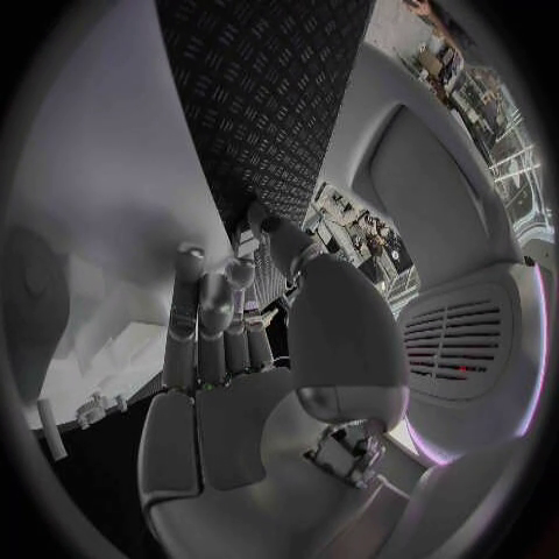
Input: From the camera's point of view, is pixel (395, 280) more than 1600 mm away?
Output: Yes
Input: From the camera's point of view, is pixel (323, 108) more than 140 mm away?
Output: No
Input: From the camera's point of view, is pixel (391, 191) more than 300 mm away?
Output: No
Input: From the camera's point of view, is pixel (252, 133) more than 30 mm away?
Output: Yes
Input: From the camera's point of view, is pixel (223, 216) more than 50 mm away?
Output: Yes
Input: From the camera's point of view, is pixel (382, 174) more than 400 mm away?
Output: No
